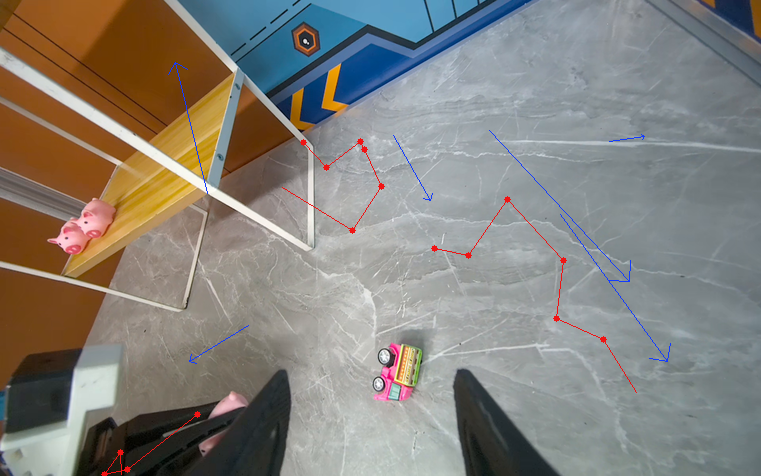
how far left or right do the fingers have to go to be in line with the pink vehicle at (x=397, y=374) It's 0.025 m right.
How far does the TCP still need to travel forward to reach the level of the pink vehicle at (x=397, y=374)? 0.095 m forward.
